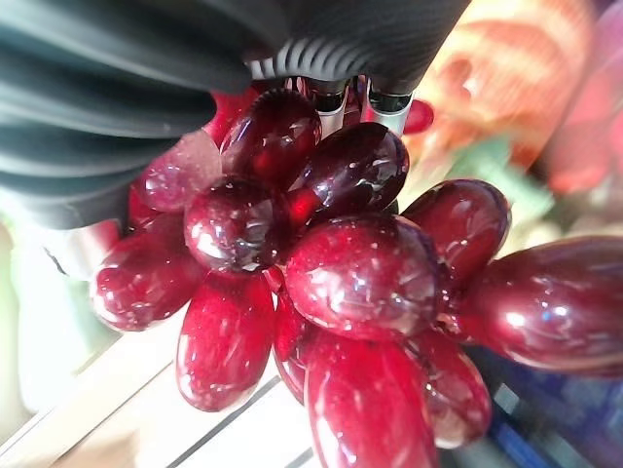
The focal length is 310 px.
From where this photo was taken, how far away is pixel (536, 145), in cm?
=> 24.3 cm.
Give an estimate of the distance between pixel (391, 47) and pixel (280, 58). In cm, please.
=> 2.5 cm.
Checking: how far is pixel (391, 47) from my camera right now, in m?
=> 0.069 m.
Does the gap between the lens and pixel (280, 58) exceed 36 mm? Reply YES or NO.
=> YES.
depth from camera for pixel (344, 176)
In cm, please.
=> 7.5 cm.
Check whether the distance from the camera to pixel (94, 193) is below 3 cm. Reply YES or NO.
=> NO.
